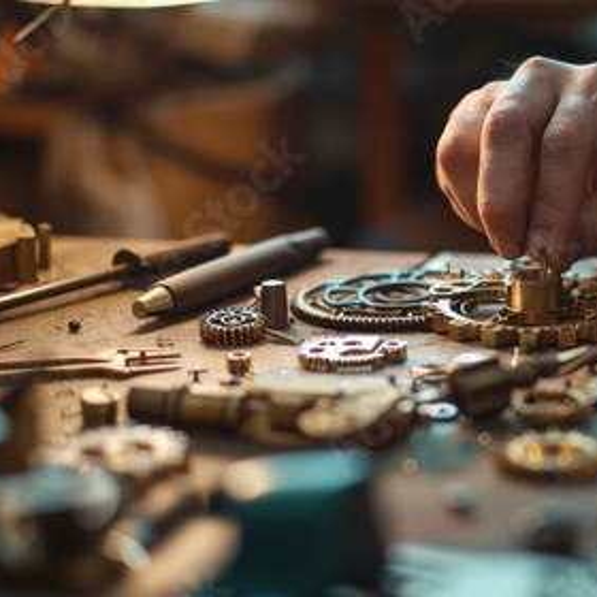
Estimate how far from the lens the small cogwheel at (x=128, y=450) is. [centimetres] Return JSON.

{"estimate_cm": 70.0}

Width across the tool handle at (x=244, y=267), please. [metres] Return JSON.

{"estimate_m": 0.016}

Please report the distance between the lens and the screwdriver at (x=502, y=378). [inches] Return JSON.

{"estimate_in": 29.4}

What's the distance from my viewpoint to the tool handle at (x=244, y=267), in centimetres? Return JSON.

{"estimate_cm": 95.0}

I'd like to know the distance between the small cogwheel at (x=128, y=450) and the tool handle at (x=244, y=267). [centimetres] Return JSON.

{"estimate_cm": 25.9}

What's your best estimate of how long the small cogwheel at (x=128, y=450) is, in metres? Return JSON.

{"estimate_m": 0.048}

